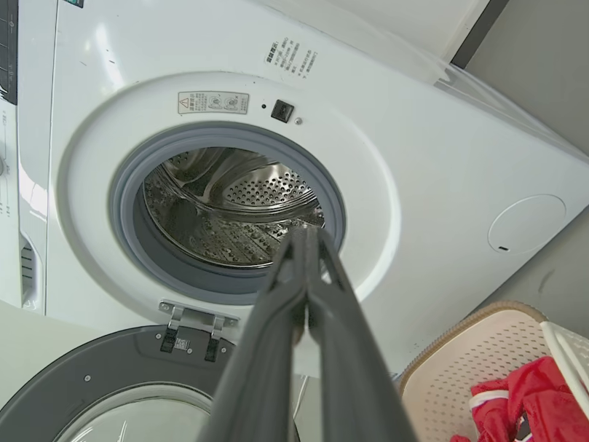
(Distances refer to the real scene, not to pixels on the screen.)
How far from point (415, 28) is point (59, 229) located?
34.96 inches

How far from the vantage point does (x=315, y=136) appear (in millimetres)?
446

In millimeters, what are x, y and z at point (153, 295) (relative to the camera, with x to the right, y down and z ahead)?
(-246, 129, 629)

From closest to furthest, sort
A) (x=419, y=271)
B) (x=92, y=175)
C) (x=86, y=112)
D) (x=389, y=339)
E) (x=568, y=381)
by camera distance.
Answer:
1. (x=568, y=381)
2. (x=86, y=112)
3. (x=92, y=175)
4. (x=419, y=271)
5. (x=389, y=339)

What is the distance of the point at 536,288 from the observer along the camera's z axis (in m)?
0.571

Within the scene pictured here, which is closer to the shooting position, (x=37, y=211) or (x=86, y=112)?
(x=86, y=112)

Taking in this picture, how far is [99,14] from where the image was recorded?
1.128 ft

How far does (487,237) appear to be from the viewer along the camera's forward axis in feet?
1.743

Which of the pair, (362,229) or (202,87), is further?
(362,229)

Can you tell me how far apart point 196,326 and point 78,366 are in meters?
0.185

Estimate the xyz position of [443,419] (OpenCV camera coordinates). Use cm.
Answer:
(24.1, 32.3, 57.6)

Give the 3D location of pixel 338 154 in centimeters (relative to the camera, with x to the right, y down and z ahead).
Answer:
(5.6, -8.6, 46.1)

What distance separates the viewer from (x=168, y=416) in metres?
0.541

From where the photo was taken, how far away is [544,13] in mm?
732

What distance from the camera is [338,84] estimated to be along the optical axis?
0.385 m

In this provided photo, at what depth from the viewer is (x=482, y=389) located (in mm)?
561

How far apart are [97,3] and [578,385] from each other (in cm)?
59.1

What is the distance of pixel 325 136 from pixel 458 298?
1.261 feet

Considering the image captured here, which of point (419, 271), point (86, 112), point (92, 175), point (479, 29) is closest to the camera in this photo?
point (86, 112)

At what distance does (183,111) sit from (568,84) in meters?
0.671

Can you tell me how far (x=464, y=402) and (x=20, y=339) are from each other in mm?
1369

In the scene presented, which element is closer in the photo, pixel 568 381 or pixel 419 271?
pixel 568 381

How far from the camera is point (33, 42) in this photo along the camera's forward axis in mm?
361
